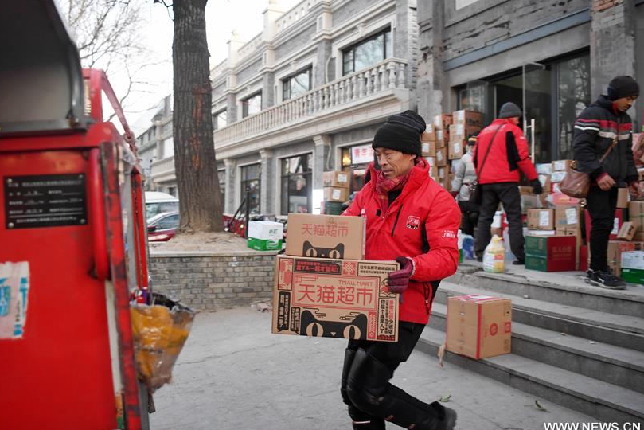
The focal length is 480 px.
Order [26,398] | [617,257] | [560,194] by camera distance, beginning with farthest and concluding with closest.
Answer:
[560,194] → [617,257] → [26,398]

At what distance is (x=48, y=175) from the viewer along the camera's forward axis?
67.6 inches

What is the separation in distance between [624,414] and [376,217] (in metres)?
2.14

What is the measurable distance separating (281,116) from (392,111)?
638 centimetres

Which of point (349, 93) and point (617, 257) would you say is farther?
point (349, 93)

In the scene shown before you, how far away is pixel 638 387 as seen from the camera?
340 cm

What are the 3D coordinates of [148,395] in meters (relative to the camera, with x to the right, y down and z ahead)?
(-0.93, 0.97, 2.55)

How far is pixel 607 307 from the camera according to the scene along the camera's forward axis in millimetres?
4355

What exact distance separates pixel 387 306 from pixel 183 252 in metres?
5.03

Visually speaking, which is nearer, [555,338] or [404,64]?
[555,338]

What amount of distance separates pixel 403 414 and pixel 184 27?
7.26 m

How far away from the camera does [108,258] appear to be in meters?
1.69

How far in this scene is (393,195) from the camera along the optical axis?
2.71 metres

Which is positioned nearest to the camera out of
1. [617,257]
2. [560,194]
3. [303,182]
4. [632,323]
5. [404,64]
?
[632,323]

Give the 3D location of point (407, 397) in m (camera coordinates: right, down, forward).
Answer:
(0.45, 0.97, 2.54)

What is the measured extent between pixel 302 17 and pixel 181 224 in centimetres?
1339

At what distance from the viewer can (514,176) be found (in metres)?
5.84

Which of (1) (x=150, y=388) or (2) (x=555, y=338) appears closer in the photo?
(1) (x=150, y=388)

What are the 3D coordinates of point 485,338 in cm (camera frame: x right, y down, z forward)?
(141, 106, 415)

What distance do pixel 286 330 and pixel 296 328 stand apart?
5 centimetres

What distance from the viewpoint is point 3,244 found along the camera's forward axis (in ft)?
5.59

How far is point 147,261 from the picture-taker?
275 centimetres

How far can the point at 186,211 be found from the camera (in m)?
7.99
